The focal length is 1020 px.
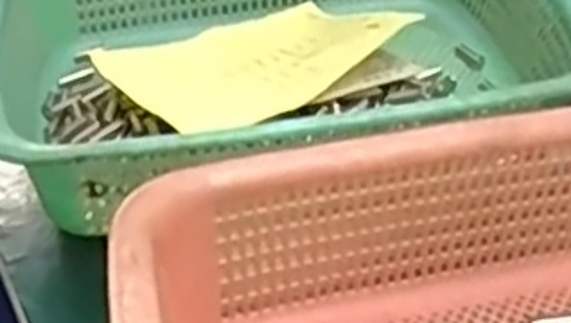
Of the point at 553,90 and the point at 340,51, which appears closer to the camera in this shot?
the point at 553,90

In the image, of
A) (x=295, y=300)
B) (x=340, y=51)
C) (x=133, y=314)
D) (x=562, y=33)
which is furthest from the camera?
(x=340, y=51)

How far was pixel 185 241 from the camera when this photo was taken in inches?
15.47

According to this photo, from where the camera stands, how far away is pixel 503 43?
1.828ft

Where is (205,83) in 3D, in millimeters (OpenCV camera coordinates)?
(-43, -42, 543)

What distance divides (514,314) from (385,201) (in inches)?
2.95

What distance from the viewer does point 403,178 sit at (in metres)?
0.42

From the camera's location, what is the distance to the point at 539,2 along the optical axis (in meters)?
0.52

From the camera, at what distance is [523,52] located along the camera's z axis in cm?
53.7

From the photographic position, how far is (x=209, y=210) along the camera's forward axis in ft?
1.30

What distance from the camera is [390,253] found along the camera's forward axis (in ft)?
1.42

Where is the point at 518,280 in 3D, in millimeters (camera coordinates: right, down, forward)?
(100, 51, 448)

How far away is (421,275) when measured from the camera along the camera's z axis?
0.44 m

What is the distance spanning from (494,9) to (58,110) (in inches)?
9.60

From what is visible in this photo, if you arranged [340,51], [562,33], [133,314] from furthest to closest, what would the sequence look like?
[340,51] → [562,33] → [133,314]

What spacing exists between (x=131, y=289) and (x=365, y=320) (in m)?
0.13

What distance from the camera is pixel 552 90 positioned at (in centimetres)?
44.0

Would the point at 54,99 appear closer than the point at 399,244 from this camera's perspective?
No

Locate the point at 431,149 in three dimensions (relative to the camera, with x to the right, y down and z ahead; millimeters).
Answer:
(59, -5, 418)

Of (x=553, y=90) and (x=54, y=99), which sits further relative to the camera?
(x=54, y=99)

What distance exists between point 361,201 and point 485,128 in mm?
59

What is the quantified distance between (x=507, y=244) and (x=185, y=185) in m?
0.15

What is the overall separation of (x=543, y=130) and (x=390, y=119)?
6.3cm
